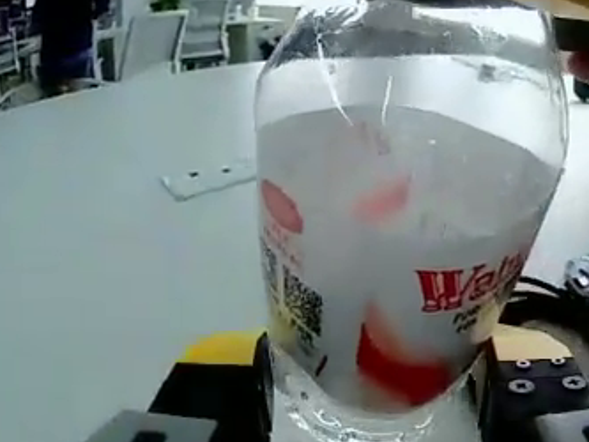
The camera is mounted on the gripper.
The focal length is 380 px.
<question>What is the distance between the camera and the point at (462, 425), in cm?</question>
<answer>15 cm</answer>
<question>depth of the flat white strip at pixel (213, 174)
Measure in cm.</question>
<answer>37 cm</answer>
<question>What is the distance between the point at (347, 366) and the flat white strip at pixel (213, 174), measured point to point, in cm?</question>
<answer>32 cm</answer>
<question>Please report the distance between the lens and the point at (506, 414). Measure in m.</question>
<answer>0.06 m</answer>
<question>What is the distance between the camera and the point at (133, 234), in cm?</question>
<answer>28 cm</answer>
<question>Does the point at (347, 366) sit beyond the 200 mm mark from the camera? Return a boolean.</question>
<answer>False</answer>
